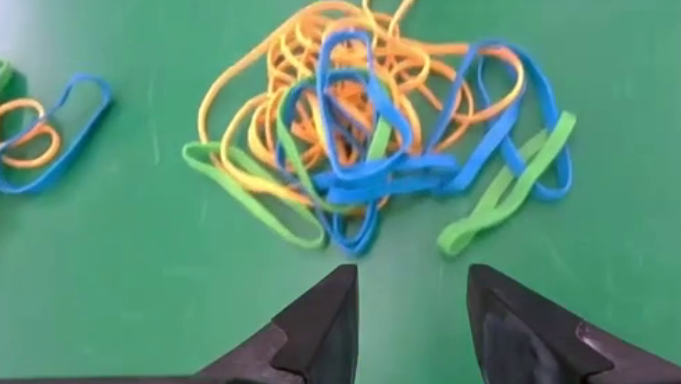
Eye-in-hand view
Checking the point at (x=327, y=310) against the point at (x=589, y=102), the farther from the camera turns out to be the point at (x=589, y=102).
The 3D distance between the point at (x=589, y=102) and the point at (x=36, y=329) comes to 10.4 inches.
The camera is separated from the point at (x=86, y=48) by 10.6 inches.
A string stretched from the point at (x=86, y=48) to the point at (x=535, y=4) would measure 9.7 inches.
Along the camera's viewing axis, the point at (x=457, y=310) is 6.6 inches out.
